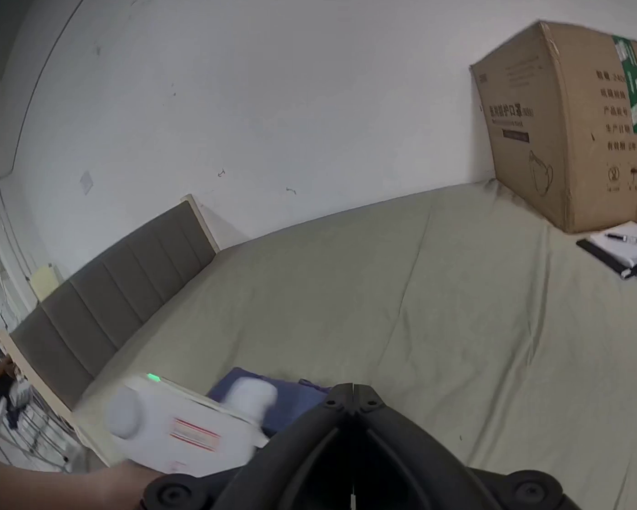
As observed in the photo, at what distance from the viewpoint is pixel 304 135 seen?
108.9 cm

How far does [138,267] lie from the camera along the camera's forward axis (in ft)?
3.211

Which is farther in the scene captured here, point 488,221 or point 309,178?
point 309,178

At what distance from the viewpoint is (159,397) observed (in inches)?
5.59

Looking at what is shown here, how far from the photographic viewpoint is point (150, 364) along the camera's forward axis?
1.997 feet

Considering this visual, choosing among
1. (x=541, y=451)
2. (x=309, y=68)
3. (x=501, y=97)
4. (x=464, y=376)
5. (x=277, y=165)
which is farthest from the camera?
(x=277, y=165)

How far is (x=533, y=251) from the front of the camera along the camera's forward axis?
0.421m

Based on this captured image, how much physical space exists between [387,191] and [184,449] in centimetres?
113.1

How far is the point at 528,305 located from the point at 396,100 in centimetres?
94.0

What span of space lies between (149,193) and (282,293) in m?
1.375

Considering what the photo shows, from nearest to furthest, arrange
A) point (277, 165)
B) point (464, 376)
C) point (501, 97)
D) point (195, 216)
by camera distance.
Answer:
point (464, 376) < point (501, 97) < point (277, 165) < point (195, 216)

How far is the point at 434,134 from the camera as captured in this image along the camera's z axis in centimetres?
93.8

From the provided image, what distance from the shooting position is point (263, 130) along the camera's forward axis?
1.121m

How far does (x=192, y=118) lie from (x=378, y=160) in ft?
3.231

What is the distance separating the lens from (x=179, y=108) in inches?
45.25

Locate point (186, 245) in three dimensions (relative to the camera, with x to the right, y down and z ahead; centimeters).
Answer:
(-69.9, -6.0, 127.1)

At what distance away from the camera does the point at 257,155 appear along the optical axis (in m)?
1.188

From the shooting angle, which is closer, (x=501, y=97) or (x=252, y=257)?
(x=501, y=97)

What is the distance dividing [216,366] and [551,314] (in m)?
0.630

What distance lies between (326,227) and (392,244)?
400mm

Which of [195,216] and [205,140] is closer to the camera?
[205,140]

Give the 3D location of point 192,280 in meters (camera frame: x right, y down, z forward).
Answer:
(-0.624, 0.112, 1.184)

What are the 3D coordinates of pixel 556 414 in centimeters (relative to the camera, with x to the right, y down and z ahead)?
(26.2, 17.4, 16.3)
